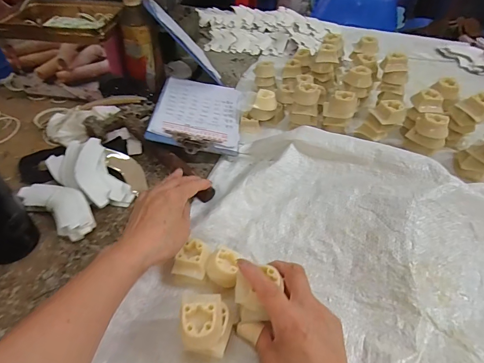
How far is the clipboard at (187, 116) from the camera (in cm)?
56.1
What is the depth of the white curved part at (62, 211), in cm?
42.9
